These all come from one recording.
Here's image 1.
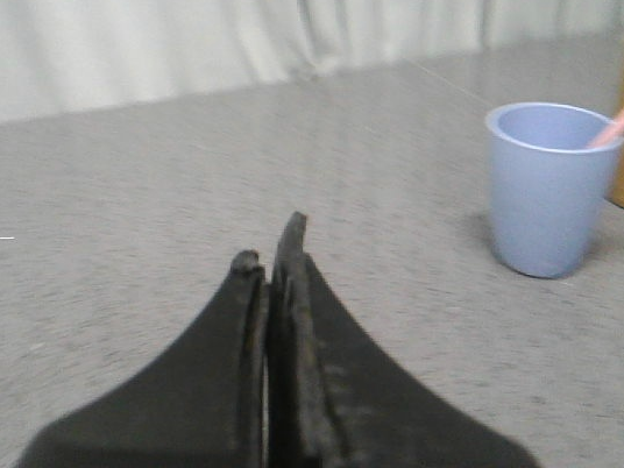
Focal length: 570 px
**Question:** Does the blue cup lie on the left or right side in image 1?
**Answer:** Right

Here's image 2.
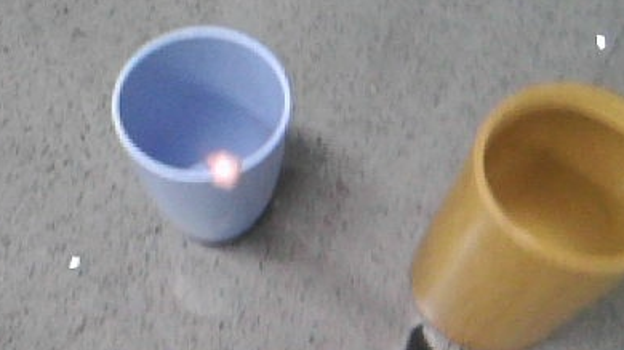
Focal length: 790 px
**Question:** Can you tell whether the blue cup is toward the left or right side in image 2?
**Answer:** Left

